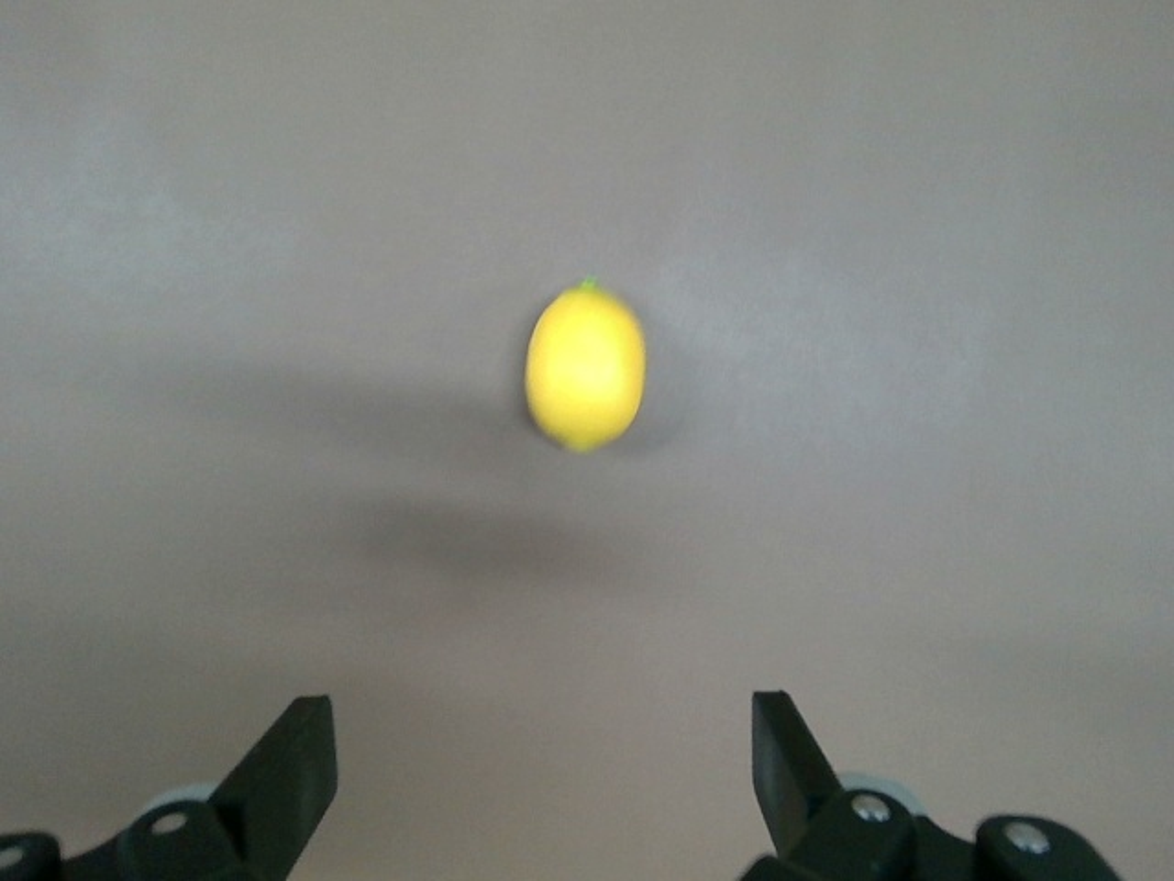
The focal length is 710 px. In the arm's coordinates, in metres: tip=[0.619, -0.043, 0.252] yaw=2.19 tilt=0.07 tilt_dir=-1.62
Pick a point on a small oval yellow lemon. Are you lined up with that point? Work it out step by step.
Small oval yellow lemon: pixel (584, 358)
Spot straight below the gripper: (590, 515)
Offset right in the picture ≈ 0.000 m
Offset up in the picture ≈ 0.087 m
Picture right, in the arm's axes = (cos(yaw), sin(yaw)) = (cos(2.19), sin(2.19)) = (-0.580, 0.814)
Picture up, in the arm's axes = (-sin(yaw), cos(yaw)) = (-0.814, -0.580)
Move = offset right * picture right + offset up * picture up = 0.000 * (-0.580, 0.814) + 0.087 * (-0.814, -0.580) = (-0.071, -0.050) m
Target = tip + move = (0.619, -0.043) + (-0.071, -0.050) = (0.548, -0.093) m
Distance to move = sqrt((-0.071)^2 + (-0.050)^2) = 0.087 m
Lined up (within 0.02 m)? 0.087 >= 0.02, so no
